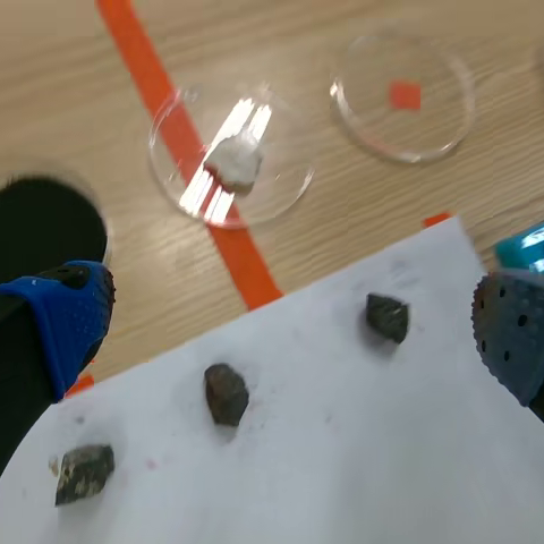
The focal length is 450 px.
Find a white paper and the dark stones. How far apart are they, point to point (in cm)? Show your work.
White paper: at (330, 455), depth ≈ 21.5 cm
Dark stones: at (226, 392), depth ≈ 19.7 cm
Offset across the image ≈ 6.1 cm
Depth offset = 21.5 - 19.7 = 1.8 cm
Straight-line distance = √(offset across the image² + depth offset²) = √(6.1² + 1.8²) = 6.4 cm
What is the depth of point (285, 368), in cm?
22.3
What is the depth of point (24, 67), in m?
0.25
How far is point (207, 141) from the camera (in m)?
0.25
